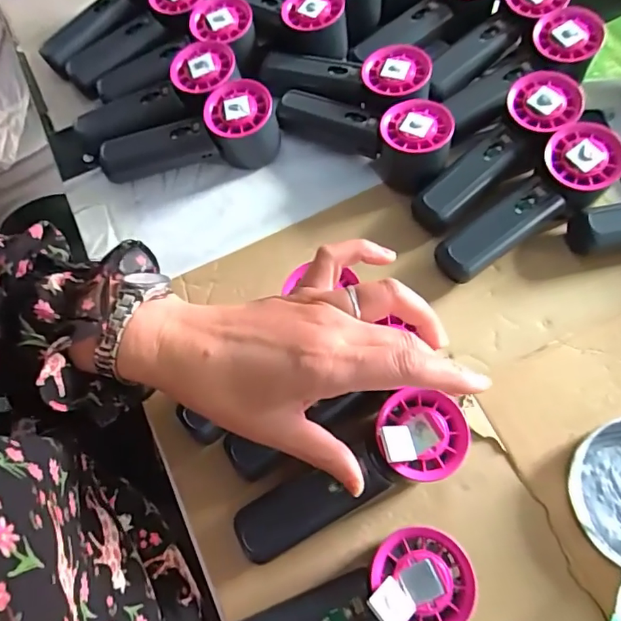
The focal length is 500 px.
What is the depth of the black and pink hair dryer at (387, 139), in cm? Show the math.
Edges: (277, 112), (448, 154)
Physical span ~ 15.3 cm
Span in the image = sqrt((448 - 277)**2 + (154 - 112)**2) = 176 px
Distance from the camera = focal length * physical span / span in the image = 500 * 15.3 / 176 = 43.5 cm
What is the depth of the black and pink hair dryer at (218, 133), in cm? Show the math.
Edges: (100, 150), (280, 130)
Physical span ~ 15.9 cm
Span in the image = sqrt((280 - 100)**2 + (150 - 130)**2) = 181 px
Distance from the camera = focal length * physical span / span in the image = 500 * 15.9 / 181 = 43.9 cm
